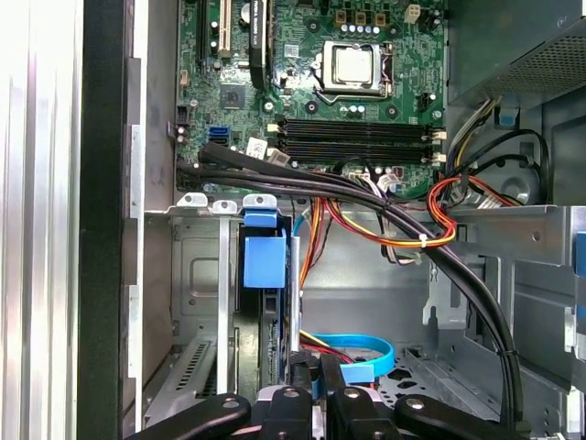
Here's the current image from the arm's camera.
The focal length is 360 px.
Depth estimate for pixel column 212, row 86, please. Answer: 0.322 meters, roughly.
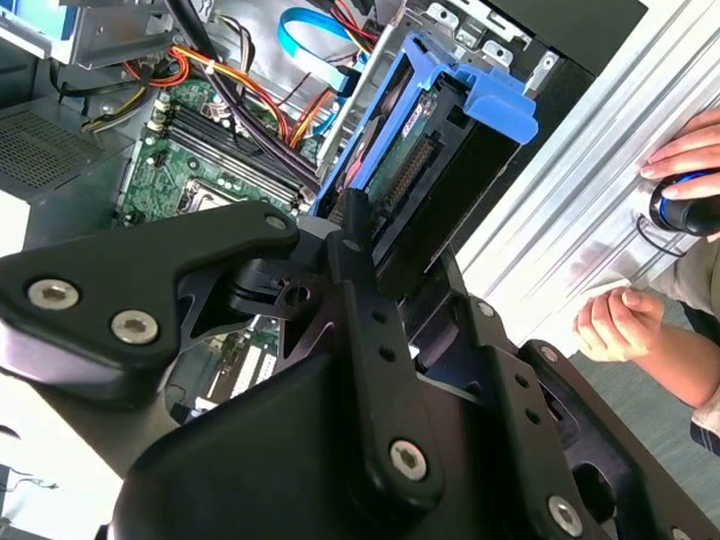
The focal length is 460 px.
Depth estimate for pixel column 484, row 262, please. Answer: 0.487 meters, roughly.
